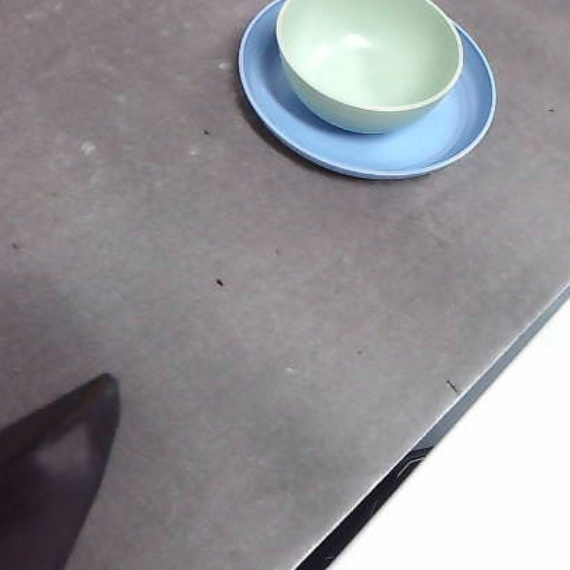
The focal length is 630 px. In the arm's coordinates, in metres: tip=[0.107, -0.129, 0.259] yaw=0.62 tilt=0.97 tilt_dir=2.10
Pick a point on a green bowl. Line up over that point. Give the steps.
Green bowl: pixel (370, 52)
Where the gripper would land: (292, 566)
Error right in the image ≈ 0.041 m
Error up in the image ≈ 0.376 m
Image right, in the arm's axes = (cos(yaw), sin(yaw)) = (cos(0.62), sin(0.62)) = (0.814, 0.581)
Image up, in the arm's axes = (-sin(yaw), cos(yaw)) = (-0.581, 0.814)
Move = error right × image right + error up × image up = 0.041 × (0.814, 0.581) + 0.376 × (-0.581, 0.814) = (-0.185, 0.330) m
New position = tip + move = (0.107, -0.129) + (-0.185, 0.330) = (-0.078, 0.201) m
Distance to move = √((-0.185)² + 0.330²) = 0.378 m
Lined up before the move (within 0.02 m)? 0.378 ≥ 0.02, so no
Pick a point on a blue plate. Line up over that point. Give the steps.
Blue plate: pixel (433, 142)
Where the gripper would land: (292, 566)
Error right in the image ≈ 0.090 m
Error up in the image ≈ 0.287 m
Image right, in the arm's axes = (cos(yaw), sin(yaw)) = (cos(0.62), sin(0.62)) = (0.814, 0.581)
Image up, in the arm's axes = (-sin(yaw), cos(yaw)) = (-0.581, 0.814)
Move = error right × image right + error up × image up = 0.090 × (0.814, 0.581) + 0.287 × (-0.581, 0.814) = (-0.093, 0.286) m
New position = tip + move = (0.107, -0.129) + (-0.093, 0.286) = (0.014, 0.157) m
Distance to move = √((-0.093)² + 0.286²) = 0.301 m
Lined up before the move (within 0.02 m)? 0.301 ≥ 0.02, so no
